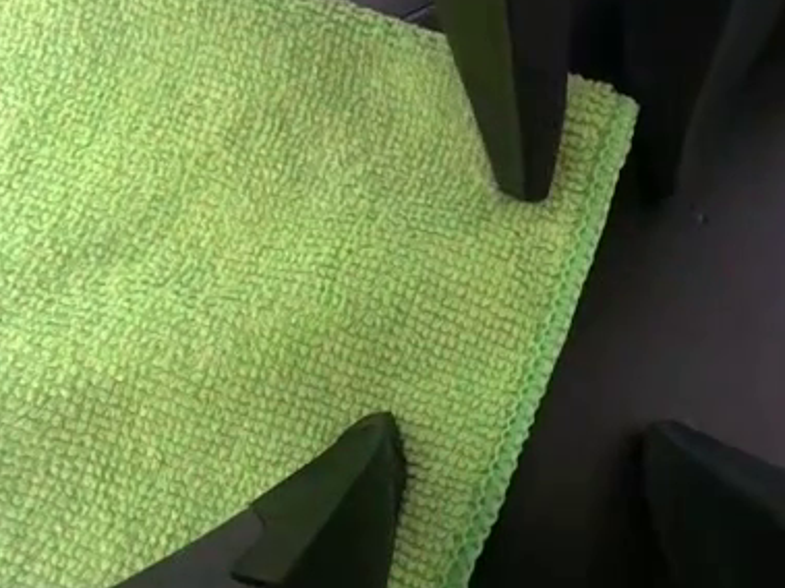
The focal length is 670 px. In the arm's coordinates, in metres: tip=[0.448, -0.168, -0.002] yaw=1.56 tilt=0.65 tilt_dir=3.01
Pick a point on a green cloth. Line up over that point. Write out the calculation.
Green cloth: pixel (166, 249)
Where the gripper would land: (516, 465)
Gap right in the image ≈ -0.062 m
Gap up in the image ≈ 0.038 m
Image right, in the arm's axes = (cos(yaw), sin(yaw)) = (cos(1.56), sin(1.56)) = (0.011, 1.000)
Image up, in the arm's axes = (-sin(yaw), cos(yaw)) = (-1.000, 0.011)
Move = gap right × image right + gap up × image up = -0.062 × (0.011, 1.000) + 0.038 × (-1.000, 0.011) = (-0.039, -0.062) m
Target = tip + move = (0.448, -0.168) + (-0.039, -0.062) = (0.409, -0.230) m
Length of the move = √((-0.039)² + (-0.062)²) = 0.073 m
Already lined up (within 0.02 m)? 0.073 ≥ 0.02, so no
